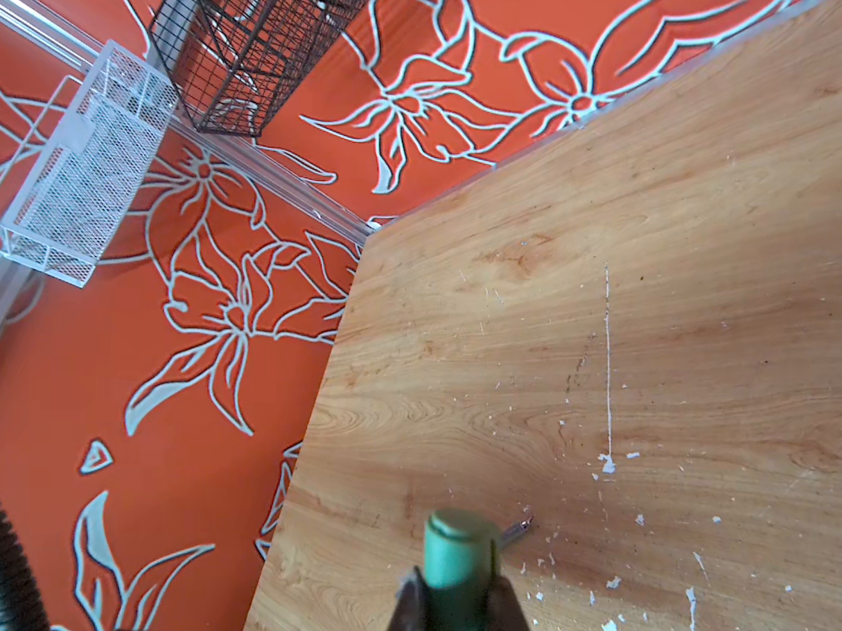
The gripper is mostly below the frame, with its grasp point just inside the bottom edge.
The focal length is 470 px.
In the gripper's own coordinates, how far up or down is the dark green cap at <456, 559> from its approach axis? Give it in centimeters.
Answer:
1.5 cm up.
